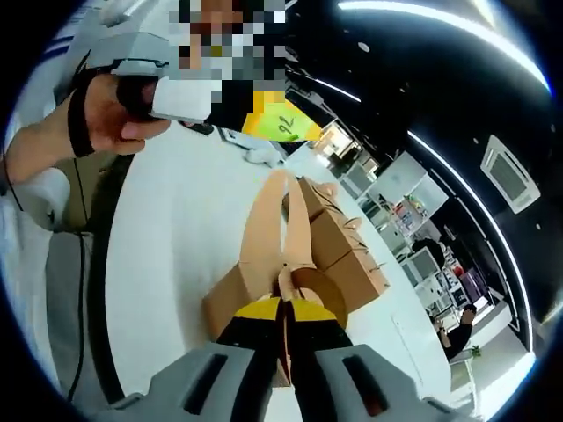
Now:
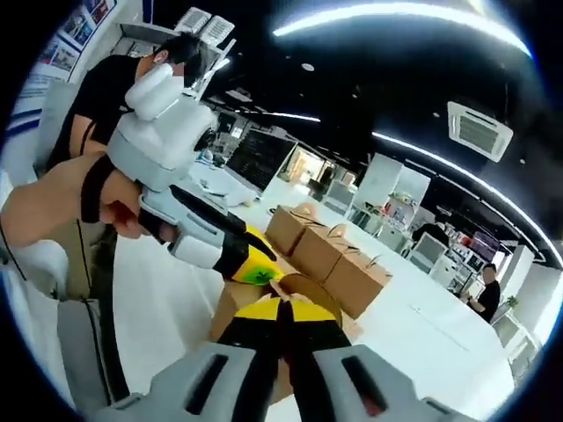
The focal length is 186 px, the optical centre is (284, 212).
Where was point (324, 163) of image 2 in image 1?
[351, 142]
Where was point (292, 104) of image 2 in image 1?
[337, 76]
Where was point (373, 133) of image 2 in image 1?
[409, 132]
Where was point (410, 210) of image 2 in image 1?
[419, 219]
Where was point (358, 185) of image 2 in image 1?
[378, 175]
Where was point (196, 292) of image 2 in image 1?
[200, 252]
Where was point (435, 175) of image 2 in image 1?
[453, 196]
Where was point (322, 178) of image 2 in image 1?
[345, 156]
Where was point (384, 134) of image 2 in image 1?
[419, 138]
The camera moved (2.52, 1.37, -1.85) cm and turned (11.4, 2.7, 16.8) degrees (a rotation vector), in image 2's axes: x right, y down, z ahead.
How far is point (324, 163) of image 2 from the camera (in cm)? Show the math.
Match in image 1: (351, 142)
Lens distortion: too large to triangulate
Depth by eye ≈ 510.5 cm
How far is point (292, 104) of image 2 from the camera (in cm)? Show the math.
Match in image 1: (337, 76)
Lens distortion: too large to triangulate
Depth by eye ≈ 446.6 cm
